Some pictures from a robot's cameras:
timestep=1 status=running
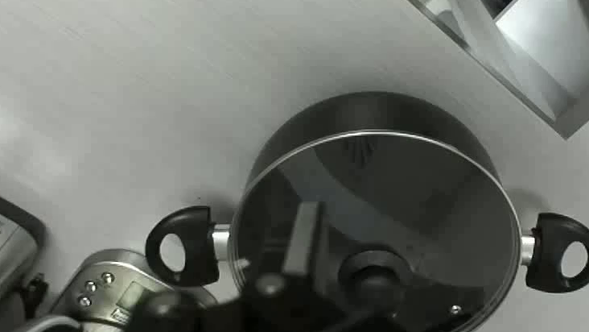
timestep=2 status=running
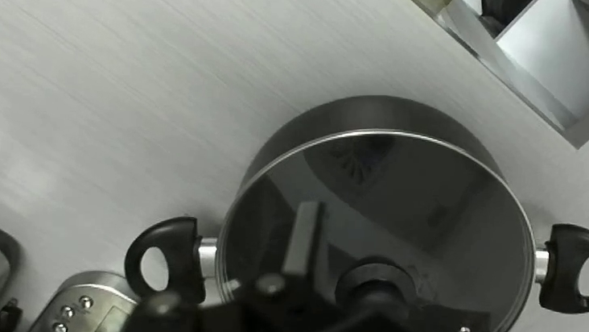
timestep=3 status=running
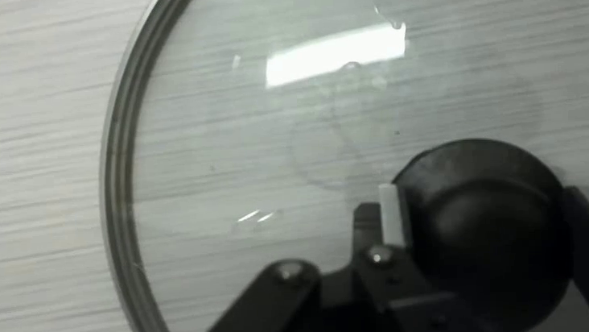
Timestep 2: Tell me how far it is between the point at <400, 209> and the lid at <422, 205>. Roughly 0.7 inches.
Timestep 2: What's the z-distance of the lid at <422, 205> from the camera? 17.1 inches, roughly.
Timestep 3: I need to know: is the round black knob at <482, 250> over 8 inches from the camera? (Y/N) N
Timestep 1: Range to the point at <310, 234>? Roughly 5.5 inches.
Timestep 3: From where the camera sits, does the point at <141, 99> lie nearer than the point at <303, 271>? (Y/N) N
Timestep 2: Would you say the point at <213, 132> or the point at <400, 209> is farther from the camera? The point at <213, 132> is deeper.
